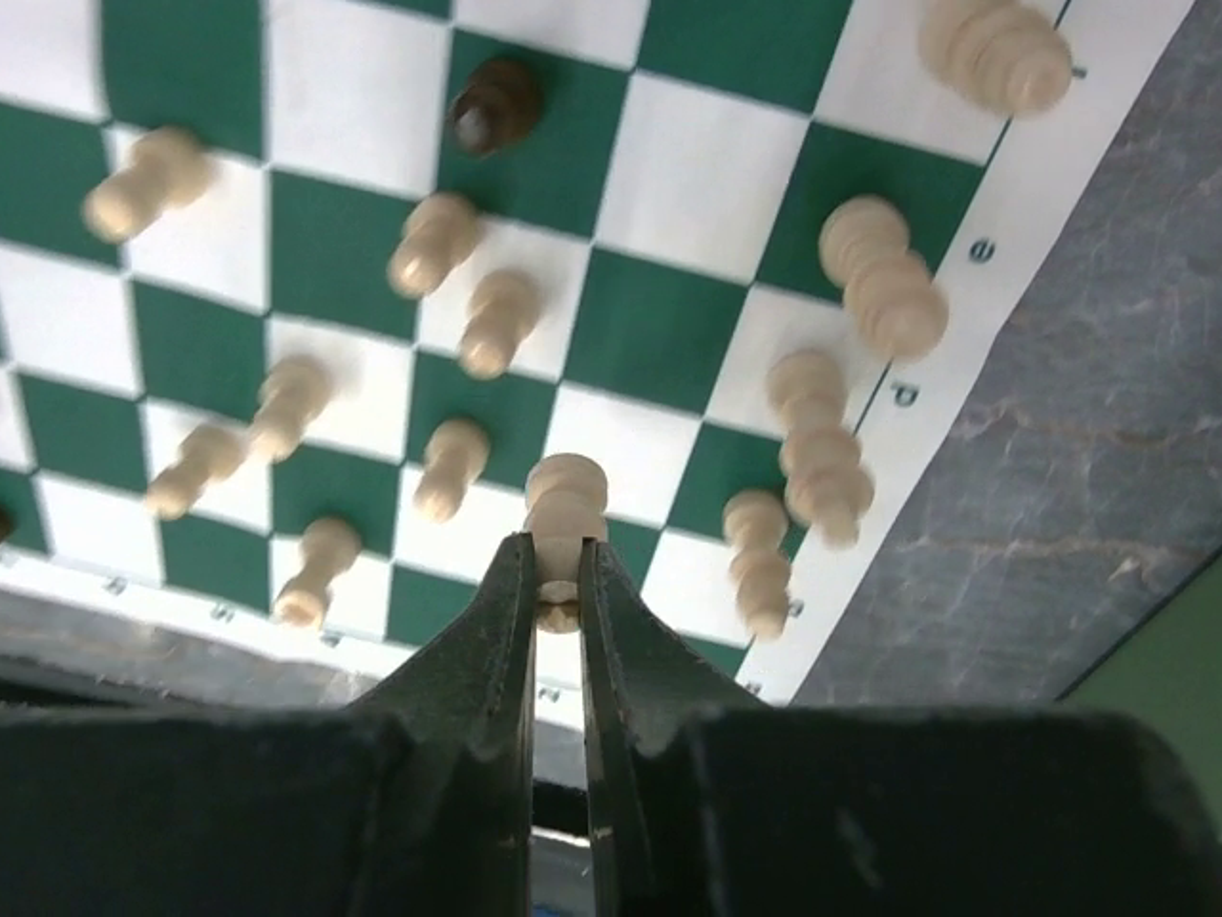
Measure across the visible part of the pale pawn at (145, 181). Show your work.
Physical span ≈ 2.9 cm
Opposite edges: (84, 218), (200, 149)
Apparent span = √((200 - 84)² + (218 - 149)²) = 135 px
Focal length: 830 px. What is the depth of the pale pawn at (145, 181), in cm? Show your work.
Depth = focal length × physical span / apparent span = 830 × 2.9 / 135 = 17.8 cm
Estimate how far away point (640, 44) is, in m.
0.160
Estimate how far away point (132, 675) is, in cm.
29.9
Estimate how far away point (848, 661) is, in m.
0.251
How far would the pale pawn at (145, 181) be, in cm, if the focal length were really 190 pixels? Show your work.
Depth = focal length × physical span / apparent span = 190 × 2.9 / 135 = 4.1 cm
